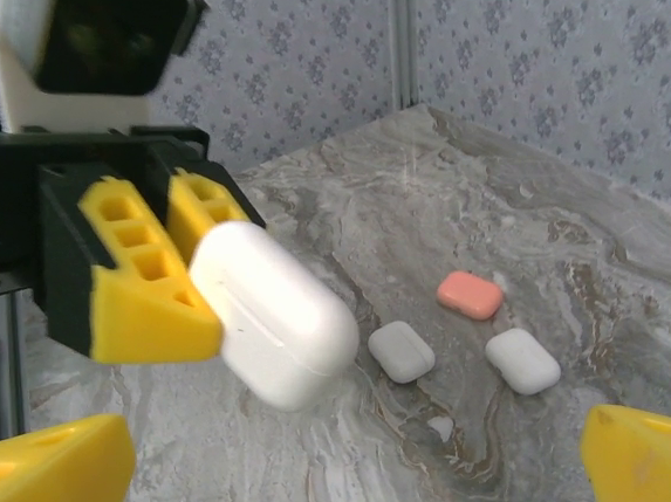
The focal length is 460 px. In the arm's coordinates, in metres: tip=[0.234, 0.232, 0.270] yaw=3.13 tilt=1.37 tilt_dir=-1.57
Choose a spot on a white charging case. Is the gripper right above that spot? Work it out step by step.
White charging case: pixel (286, 327)
Where the gripper would land: below the picture
Gap right in the picture ~ -0.019 m
Gap up in the picture ~ 0.037 m
Picture right, in the arm's axes = (cos(yaw), sin(yaw)) = (cos(3.13), sin(3.13)) = (-1.000, 0.012)
Picture up, in the arm's axes = (-sin(yaw), cos(yaw)) = (-0.012, -1.000)
Move = gap right * picture right + gap up * picture up = -0.019 * (-1.000, 0.012) + 0.037 * (-0.012, -1.000) = (0.019, -0.037) m
Goal = tip + move = (0.234, 0.232) + (0.019, -0.037) = (0.253, 0.195) m
Distance to move = sqrt(0.019**2 + (-0.037)**2) = 0.042 m
Lined up (within 0.02 m)? 0.042 >= 0.02, so no
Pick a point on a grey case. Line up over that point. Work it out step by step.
Grey case: pixel (399, 350)
Where the gripper would land: below the picture
Gap right in the picture ~ 0.021 m
Gap up in the picture ~ 0.216 m
Picture right, in the arm's axes = (cos(yaw), sin(yaw)) = (cos(3.13), sin(3.13)) = (-1.000, 0.012)
Picture up, in the arm's axes = (-sin(yaw), cos(yaw)) = (-0.012, -1.000)
Move = gap right * picture right + gap up * picture up = 0.021 * (-1.000, 0.012) + 0.216 * (-0.012, -1.000) = (-0.024, -0.216) m
Goal = tip + move = (0.234, 0.232) + (-0.024, -0.216) = (0.210, 0.016) m
Distance to move = sqrt((-0.024)**2 + (-0.216)**2) = 0.217 m
Lined up to begin with (within 0.02 m)? 0.217 >= 0.02, so no
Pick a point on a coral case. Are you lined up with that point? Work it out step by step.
Coral case: pixel (467, 295)
Where the gripper would land: below the picture
Gap right in the picture ~ 0.093 m
Gap up in the picture ~ 0.277 m
Picture right, in the arm's axes = (cos(yaw), sin(yaw)) = (cos(3.13), sin(3.13)) = (-1.000, 0.012)
Picture up, in the arm's axes = (-sin(yaw), cos(yaw)) = (-0.012, -1.000)
Move = gap right * picture right + gap up * picture up = 0.093 * (-1.000, 0.012) + 0.277 * (-0.012, -1.000) = (-0.096, -0.276) m
Goal = tip + move = (0.234, 0.232) + (-0.096, -0.276) = (0.138, -0.044) m
Distance to move = sqrt((-0.096)**2 + (-0.276)**2) = 0.292 m
Lined up (within 0.02 m)? 0.292 >= 0.02, so no
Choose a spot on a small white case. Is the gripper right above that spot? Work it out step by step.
Small white case: pixel (522, 362)
Where the gripper would land: below the picture
Gap right in the picture ~ 0.120 m
Gap up in the picture ~ 0.193 m
Picture right, in the arm's axes = (cos(yaw), sin(yaw)) = (cos(3.13), sin(3.13)) = (-1.000, 0.012)
Picture up, in the arm's axes = (-sin(yaw), cos(yaw)) = (-0.012, -1.000)
Move = gap right * picture right + gap up * picture up = 0.120 * (-1.000, 0.012) + 0.193 * (-0.012, -1.000) = (-0.122, -0.192) m
Goal = tip + move = (0.234, 0.232) + (-0.122, -0.192) = (0.112, 0.040) m
Distance to move = sqrt((-0.122)**2 + (-0.192)**2) = 0.227 m
Lined up (within 0.02 m)? 0.227 >= 0.02, so no
